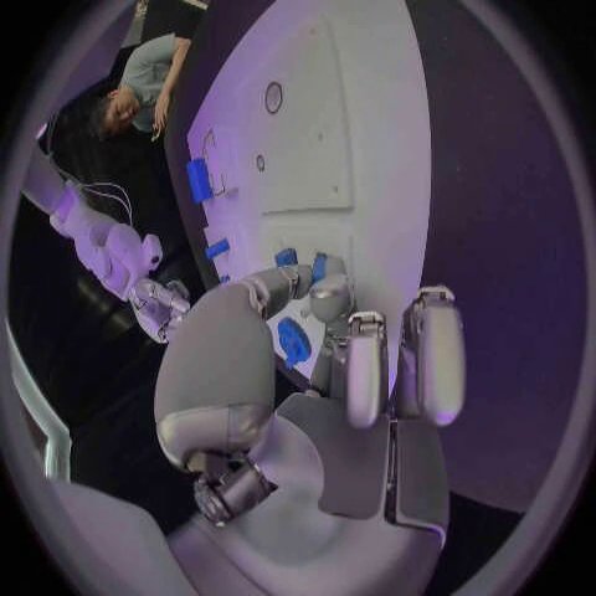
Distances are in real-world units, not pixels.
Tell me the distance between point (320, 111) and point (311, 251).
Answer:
9.4cm
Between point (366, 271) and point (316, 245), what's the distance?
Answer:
4.8cm
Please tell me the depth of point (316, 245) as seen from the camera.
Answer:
14.7cm
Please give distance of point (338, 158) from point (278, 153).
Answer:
5.5cm
